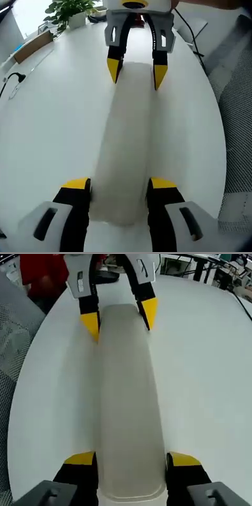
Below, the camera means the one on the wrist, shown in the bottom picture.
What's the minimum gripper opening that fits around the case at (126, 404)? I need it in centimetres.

4.9 cm

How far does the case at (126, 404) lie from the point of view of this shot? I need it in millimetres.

109 mm

